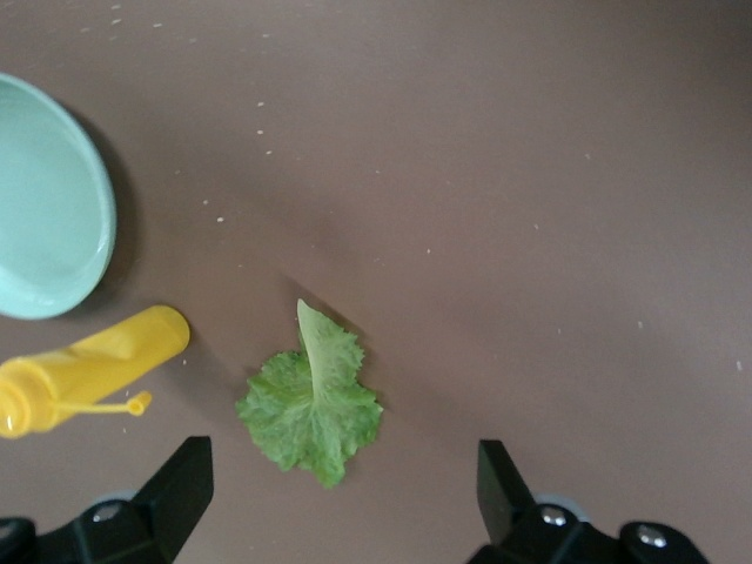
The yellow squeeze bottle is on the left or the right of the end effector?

Left

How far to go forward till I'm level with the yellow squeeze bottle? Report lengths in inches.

3.7 inches

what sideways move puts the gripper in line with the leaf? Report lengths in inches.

Left 1.8 inches

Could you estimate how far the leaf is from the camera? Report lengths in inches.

14.7 inches

